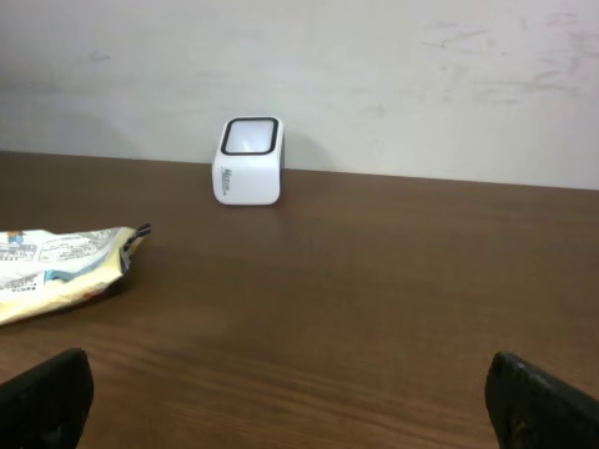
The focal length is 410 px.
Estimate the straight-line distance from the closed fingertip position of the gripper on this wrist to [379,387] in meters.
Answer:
0.224

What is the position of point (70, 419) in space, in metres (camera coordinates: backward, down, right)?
(-0.085, 0.042, -0.049)

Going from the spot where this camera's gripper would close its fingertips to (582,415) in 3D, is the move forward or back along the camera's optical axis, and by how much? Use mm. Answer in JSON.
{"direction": "back", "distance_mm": 27}

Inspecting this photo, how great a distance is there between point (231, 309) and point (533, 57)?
47.3 centimetres

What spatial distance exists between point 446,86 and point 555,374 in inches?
15.17

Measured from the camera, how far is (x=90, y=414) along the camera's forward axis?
277mm

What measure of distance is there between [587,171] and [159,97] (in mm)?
647

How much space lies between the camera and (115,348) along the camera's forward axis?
33.1 centimetres

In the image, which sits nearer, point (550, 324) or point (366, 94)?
point (550, 324)

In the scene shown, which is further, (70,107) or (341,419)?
(70,107)

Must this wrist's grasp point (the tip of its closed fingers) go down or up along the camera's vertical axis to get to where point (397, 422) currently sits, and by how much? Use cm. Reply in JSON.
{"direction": "down", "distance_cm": 9.6}

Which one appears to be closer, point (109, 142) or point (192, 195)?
point (192, 195)

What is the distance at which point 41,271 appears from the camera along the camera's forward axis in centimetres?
36.0

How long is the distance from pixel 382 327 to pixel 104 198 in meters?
0.450

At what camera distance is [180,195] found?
59.1cm

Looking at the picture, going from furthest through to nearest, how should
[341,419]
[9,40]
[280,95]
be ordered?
[9,40] > [280,95] > [341,419]

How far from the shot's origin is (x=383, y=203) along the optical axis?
1.794ft

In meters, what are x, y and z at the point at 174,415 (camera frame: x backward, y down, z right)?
(-0.275, 0.132, -0.086)

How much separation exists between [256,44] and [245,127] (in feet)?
0.406

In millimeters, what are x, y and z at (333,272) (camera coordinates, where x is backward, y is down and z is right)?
(-416, 49, 35)

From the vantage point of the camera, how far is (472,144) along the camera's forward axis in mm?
576

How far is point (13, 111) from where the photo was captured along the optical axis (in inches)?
29.78

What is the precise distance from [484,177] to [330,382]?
42.7 cm

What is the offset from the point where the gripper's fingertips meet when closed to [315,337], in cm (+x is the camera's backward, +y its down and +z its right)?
(-24.2, 5.9, 1.6)

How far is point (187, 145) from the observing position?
0.694 m

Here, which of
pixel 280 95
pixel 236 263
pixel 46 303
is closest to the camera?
pixel 46 303

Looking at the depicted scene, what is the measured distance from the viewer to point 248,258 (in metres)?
0.443
